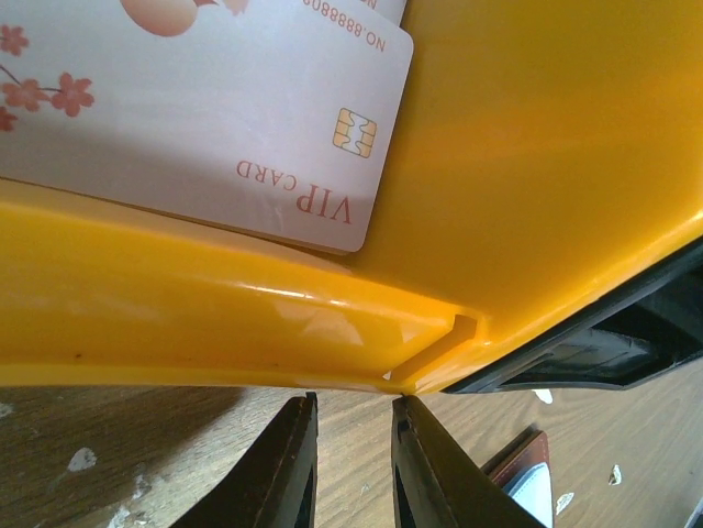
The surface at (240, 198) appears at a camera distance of 0.087 m.
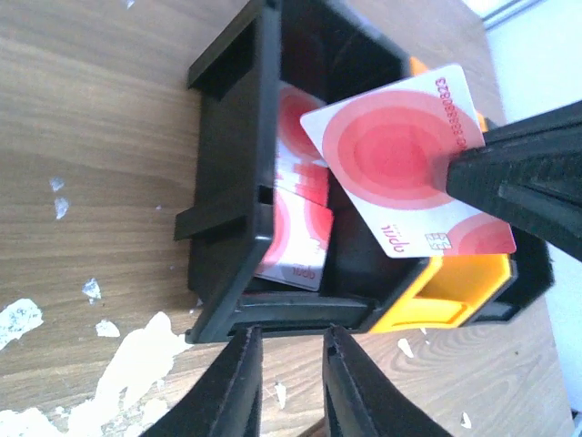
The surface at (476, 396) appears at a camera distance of 0.364 m.
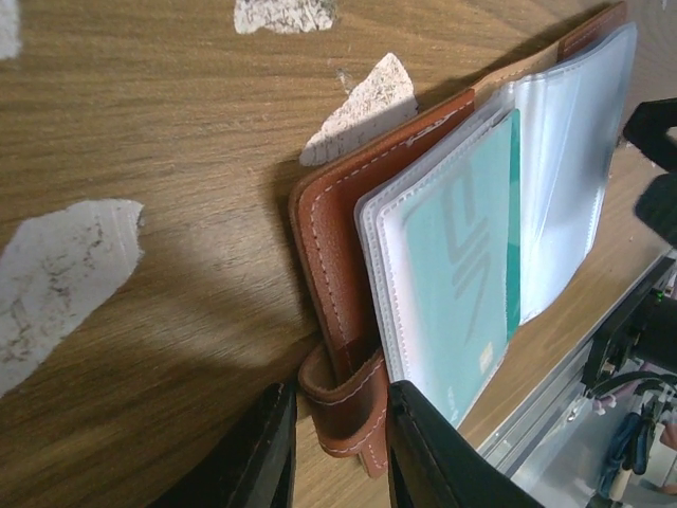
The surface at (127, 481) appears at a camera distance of 0.075 m.
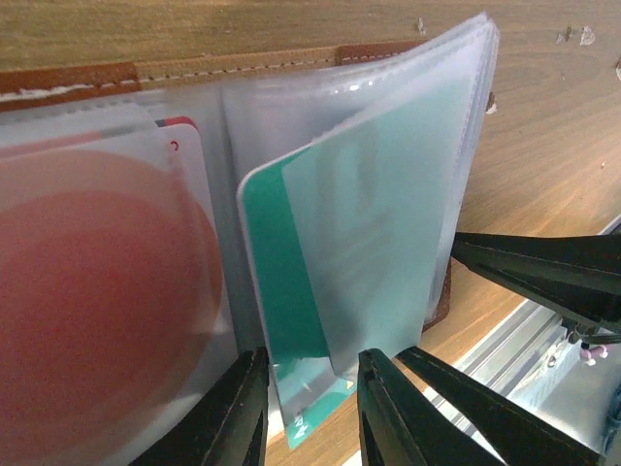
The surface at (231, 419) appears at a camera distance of 0.065 m.
